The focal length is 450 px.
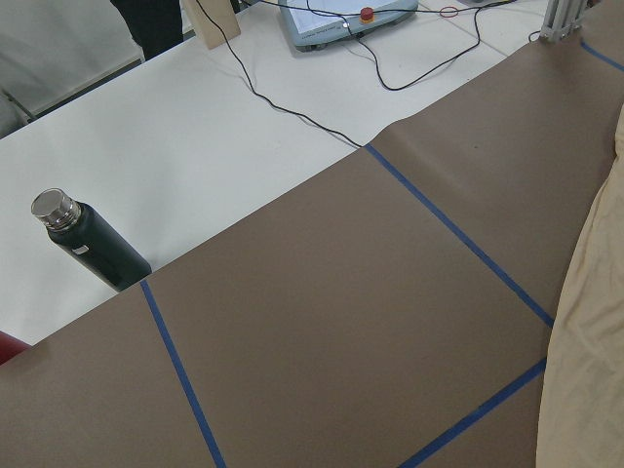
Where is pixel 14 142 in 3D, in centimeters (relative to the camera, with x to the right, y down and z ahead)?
(-70.5, -22.2, 106.6)

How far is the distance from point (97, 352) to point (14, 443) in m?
0.142

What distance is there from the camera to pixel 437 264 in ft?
1.926

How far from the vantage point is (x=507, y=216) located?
605 mm

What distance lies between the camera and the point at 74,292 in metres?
0.796

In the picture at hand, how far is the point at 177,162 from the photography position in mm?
932

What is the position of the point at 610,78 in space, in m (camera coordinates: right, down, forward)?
(0.463, -0.246, 0.699)

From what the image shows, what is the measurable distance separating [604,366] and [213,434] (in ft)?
1.447

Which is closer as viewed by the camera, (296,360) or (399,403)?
(399,403)

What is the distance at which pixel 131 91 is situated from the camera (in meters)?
1.094

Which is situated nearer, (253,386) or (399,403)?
(399,403)

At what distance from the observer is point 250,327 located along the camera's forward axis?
59.0 cm

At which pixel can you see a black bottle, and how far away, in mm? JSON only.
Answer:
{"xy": [89, 245], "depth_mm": 638}

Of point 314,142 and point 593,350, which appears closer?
point 593,350

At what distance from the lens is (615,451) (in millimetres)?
442

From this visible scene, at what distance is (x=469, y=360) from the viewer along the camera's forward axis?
1.695 feet

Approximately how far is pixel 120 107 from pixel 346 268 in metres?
0.759

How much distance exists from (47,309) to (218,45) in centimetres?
72.8
